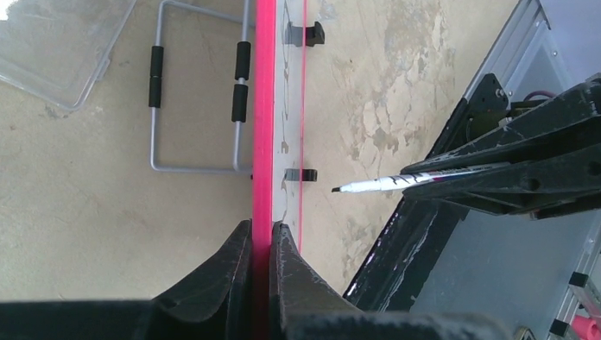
More than 90 centimeters between the camera and pixel <406, 266>?
A: Yes
B: No
B: No
How much larger is the depth of pixel <321, 62> than that of pixel <53, 158>?
A: 13.9 centimeters
B: 8.0 centimeters
A: 13.9 centimeters
What's the depth of pixel <37, 55> in this frame?
A: 27.8 centimeters
B: 14.7 centimeters
A: 27.8 centimeters
Between pixel <98, 110> and pixel <314, 225>, which is at greater depth?
A: pixel <98, 110>
B: pixel <314, 225>
B: pixel <314, 225>
Distance of pixel <262, 116> from the lens?
A: 11.5 centimeters
B: 7.5 centimeters
A: 11.5 centimeters
How far are pixel <406, 266> and pixel <262, 116> from each other?
A: 109.7 centimeters
B: 45.8 centimeters
C: 29.6 centimeters
D: 70.9 centimeters
B: 45.8 centimeters
